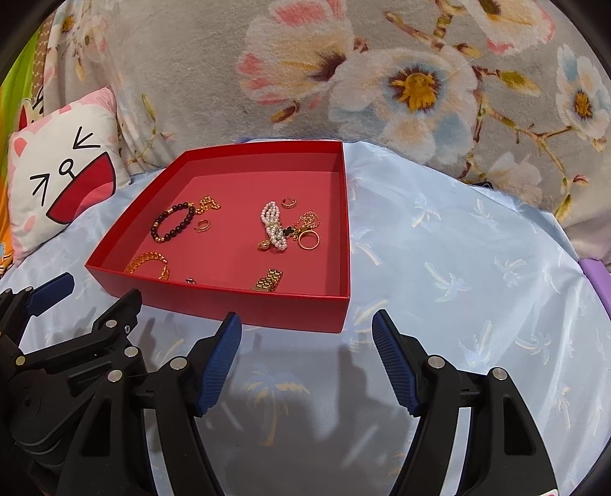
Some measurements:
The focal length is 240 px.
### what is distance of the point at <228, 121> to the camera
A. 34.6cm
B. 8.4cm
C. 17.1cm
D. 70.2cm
A

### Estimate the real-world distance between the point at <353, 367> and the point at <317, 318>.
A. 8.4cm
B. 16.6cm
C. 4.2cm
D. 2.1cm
C

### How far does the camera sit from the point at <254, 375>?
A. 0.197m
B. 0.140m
B

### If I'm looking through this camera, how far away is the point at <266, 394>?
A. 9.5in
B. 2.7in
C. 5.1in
C

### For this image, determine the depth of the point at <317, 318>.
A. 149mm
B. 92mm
A

